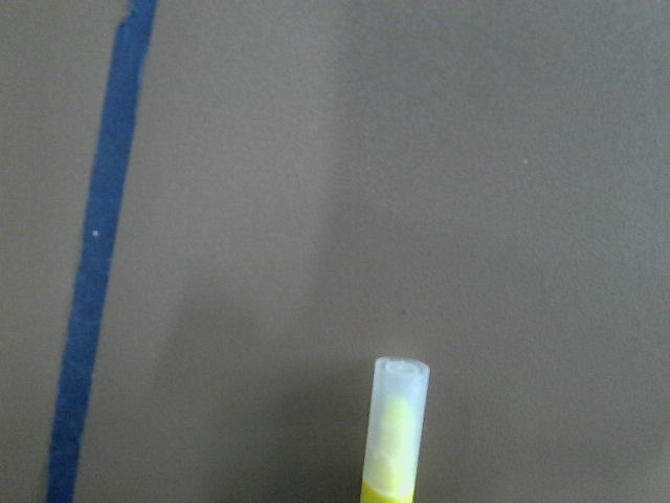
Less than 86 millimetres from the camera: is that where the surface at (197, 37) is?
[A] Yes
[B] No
B
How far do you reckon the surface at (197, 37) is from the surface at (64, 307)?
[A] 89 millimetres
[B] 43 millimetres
A
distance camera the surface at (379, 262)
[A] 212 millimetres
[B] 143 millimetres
B
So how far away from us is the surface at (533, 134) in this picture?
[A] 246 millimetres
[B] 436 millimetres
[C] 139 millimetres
C
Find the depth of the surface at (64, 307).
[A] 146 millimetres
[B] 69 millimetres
A
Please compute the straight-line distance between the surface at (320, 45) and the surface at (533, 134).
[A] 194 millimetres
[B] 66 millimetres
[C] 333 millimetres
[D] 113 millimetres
B
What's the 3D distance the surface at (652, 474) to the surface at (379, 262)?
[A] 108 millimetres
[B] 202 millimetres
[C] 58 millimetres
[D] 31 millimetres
A
